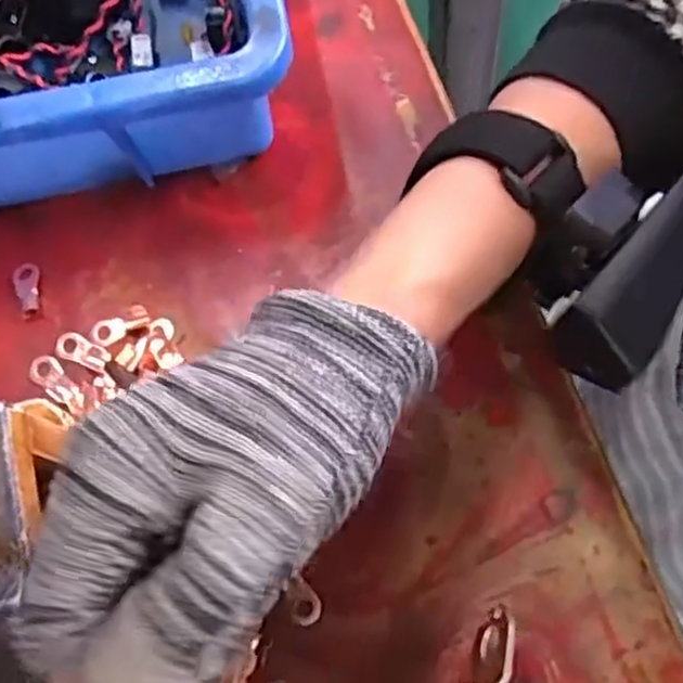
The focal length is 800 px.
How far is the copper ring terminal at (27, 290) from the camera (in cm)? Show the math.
Edge pixels: (26, 263), (26, 317)
Real span ~ 2.3 cm
Span in pixels = 317 - 263 = 54 px
Distance from the camera = focal length * real span / span in pixels = 800 * 2.3 / 54 = 34.1 cm
